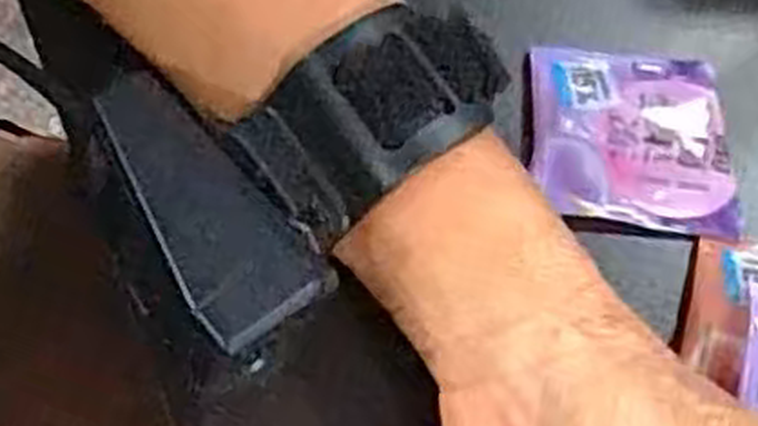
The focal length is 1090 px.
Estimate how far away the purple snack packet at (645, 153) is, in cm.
29.1
